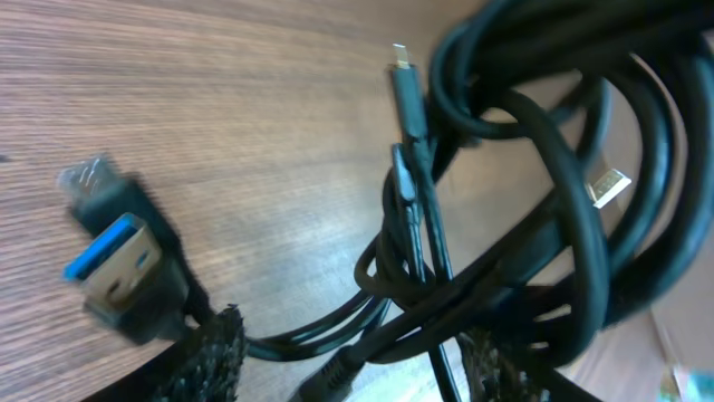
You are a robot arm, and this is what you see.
* **lens-to-surface at (290, 29) distance (cm):** 25.5
* **the surface at (498, 189) depth from viewpoint (cm):** 38.8
* **viewer distance to the surface at (114, 127) (cm):** 17.3
* **far object the surface at (222, 165) vs the surface at (386, 136):** surface at (386, 136)
* **Distance (the surface at (114, 127), the surface at (153, 226)) (cm):** 10.5
* **camera range to the surface at (153, 226) (cm):** 9.8
* **the surface at (362, 154) depth estimate (cm):** 27.3
* **the surface at (290, 29) ↔ the surface at (498, 189) distance (cm):** 26.2
